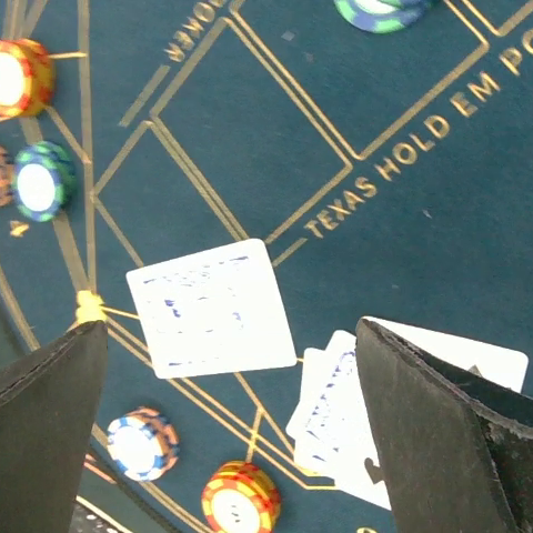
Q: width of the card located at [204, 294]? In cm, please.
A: 6.4
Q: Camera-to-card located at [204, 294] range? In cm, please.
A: 25.1
